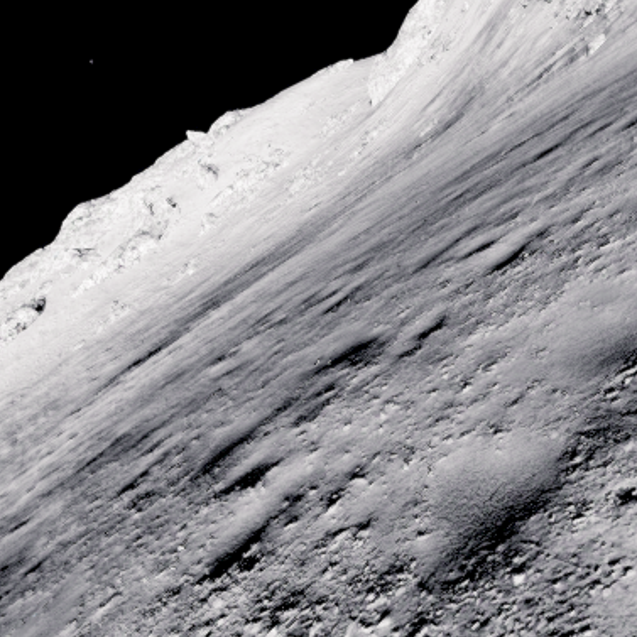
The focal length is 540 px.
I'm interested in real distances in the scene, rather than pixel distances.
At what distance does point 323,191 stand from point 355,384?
38584 millimetres

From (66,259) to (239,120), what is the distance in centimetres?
2865

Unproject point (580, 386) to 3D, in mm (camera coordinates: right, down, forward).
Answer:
(1670, 421, 3312)

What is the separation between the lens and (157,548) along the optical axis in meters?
5.29

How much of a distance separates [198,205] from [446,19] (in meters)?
33.6

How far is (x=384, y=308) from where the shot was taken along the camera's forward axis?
7453 millimetres

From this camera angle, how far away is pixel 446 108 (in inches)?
1322

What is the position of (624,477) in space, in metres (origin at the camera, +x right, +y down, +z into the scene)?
(1.48, 0.76, 2.53)

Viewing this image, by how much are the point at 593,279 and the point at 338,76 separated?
235 feet

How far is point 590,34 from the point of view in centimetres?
2049

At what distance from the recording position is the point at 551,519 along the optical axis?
2.61 meters

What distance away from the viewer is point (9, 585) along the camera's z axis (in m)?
7.65

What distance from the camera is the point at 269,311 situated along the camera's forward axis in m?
13.7

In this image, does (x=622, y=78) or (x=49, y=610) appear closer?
(x=49, y=610)

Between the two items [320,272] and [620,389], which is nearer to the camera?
[620,389]

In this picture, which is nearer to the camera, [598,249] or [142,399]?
[598,249]

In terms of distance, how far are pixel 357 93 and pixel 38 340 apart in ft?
141

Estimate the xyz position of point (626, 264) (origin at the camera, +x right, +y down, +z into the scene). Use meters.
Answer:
(2.60, -0.46, 4.26)

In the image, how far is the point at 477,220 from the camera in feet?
28.1

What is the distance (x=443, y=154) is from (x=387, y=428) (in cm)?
2020

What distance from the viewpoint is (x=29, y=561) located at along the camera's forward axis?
8.04m

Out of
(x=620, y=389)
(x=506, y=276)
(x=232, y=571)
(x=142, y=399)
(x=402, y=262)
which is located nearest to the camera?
(x=620, y=389)

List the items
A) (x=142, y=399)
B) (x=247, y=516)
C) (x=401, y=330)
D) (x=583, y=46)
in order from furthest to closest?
1. (x=583, y=46)
2. (x=142, y=399)
3. (x=401, y=330)
4. (x=247, y=516)
